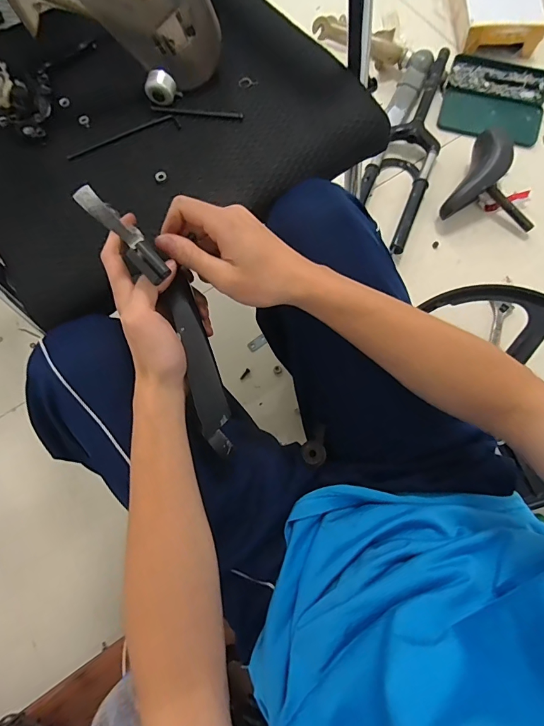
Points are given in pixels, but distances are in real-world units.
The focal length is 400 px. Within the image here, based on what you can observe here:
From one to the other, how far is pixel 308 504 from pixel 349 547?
5.6cm

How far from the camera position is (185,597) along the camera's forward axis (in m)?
0.293

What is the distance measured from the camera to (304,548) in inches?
15.85

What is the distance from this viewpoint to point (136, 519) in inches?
11.95

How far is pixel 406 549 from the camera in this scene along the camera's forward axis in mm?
361

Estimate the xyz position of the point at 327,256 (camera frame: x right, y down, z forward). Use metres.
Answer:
(0.053, -0.102, 0.380)

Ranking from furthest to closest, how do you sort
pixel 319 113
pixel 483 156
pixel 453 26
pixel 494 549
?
pixel 453 26 > pixel 483 156 > pixel 319 113 > pixel 494 549

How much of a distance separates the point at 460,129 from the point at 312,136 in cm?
77.3

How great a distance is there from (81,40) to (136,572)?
62.8 cm

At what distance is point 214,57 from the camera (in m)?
0.477

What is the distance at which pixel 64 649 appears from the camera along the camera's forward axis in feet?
2.411

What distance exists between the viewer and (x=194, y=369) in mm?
337

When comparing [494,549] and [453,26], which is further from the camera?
[453,26]

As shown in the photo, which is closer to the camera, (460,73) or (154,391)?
(154,391)

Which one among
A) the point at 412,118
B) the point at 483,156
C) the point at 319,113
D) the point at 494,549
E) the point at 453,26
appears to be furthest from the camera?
the point at 453,26

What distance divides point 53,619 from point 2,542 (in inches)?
7.04

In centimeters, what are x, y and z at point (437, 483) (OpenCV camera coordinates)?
(18.1, 13.1, 43.3)

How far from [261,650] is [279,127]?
0.558 metres

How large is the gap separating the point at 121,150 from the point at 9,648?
860 millimetres

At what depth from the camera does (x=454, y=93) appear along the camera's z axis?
1.043 meters

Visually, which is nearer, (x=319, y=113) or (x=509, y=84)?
(x=319, y=113)

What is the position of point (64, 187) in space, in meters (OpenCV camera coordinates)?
(-0.231, -0.195, 0.441)

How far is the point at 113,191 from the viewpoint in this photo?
437 millimetres
